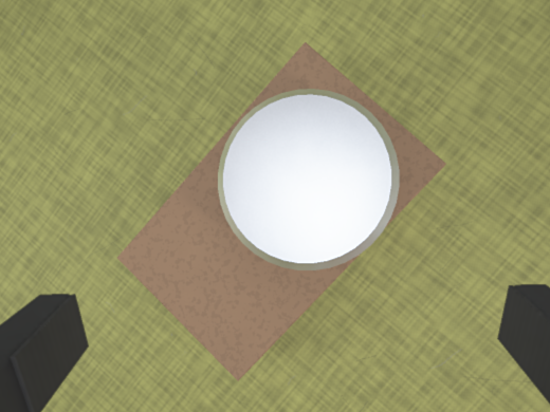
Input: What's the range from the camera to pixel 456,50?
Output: approx. 23.7 cm
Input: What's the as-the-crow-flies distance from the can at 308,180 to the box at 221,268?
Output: approx. 7.8 cm
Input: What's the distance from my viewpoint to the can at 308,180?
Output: approx. 17.2 cm
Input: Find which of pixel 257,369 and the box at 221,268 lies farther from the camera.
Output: pixel 257,369
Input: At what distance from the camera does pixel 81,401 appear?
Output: approx. 27.4 cm
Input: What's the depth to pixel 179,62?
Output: approx. 26.8 cm
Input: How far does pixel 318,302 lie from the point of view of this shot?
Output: approx. 24.7 cm
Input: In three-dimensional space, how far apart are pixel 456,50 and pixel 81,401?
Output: approx. 35.2 cm
